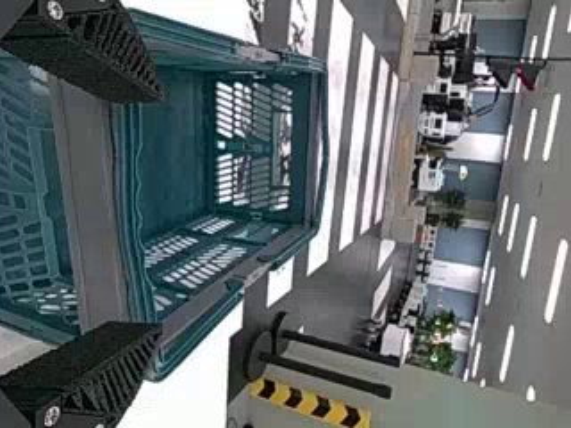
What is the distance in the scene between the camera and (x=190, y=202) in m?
0.49

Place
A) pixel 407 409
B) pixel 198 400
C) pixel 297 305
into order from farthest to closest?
pixel 297 305
pixel 407 409
pixel 198 400

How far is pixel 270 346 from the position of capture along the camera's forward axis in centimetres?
264.5

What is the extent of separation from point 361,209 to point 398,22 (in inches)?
105.62

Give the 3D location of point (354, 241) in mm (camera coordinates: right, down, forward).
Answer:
(848, 340, 4732)

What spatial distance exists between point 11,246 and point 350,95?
12.027 feet

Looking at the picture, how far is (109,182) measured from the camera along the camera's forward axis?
191mm

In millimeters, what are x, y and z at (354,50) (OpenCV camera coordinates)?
(637, -1513, 3534)

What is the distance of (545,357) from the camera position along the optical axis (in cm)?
534.1

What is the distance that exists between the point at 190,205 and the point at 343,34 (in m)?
3.15

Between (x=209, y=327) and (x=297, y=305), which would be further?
(x=297, y=305)

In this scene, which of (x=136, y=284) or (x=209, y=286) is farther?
(x=209, y=286)

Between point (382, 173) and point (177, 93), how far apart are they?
561.1 cm

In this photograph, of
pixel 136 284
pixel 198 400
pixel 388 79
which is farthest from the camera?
pixel 388 79

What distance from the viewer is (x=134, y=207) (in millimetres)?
203

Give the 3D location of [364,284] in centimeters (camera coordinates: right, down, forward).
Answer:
(121.2, 107.4, 584.1)

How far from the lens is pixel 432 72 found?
6.03 metres

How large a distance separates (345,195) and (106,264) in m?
3.87

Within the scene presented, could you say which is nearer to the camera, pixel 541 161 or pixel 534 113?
pixel 541 161

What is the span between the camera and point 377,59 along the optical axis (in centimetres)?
439.3

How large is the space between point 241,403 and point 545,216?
6457mm

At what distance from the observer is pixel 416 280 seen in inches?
540.09

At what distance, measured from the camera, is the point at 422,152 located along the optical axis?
8.92 metres
